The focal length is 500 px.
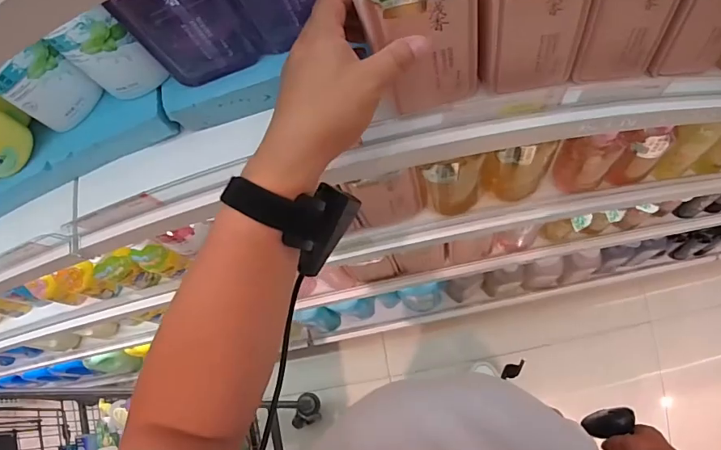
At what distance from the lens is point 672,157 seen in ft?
1.986

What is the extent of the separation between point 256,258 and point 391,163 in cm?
19.5

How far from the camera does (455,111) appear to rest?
41.7cm

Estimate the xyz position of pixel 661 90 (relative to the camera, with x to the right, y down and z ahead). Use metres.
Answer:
(0.282, -0.143, 0.400)

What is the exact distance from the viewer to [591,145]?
571 millimetres

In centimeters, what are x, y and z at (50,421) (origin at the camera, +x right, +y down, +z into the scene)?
(-76.4, 44.3, 97.2)

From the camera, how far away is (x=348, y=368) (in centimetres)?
136.3

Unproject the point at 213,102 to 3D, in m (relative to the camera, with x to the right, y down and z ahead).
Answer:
(-0.136, -0.120, 0.448)

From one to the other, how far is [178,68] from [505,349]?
1201 mm

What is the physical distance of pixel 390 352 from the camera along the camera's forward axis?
4.457 ft

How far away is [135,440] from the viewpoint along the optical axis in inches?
11.12

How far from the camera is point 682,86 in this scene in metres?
0.395

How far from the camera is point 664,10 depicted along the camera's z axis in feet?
1.036

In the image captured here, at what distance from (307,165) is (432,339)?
1.148 m

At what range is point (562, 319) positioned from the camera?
4.286 feet

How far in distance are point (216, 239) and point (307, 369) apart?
1.109 m

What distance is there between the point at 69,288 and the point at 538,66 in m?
0.736
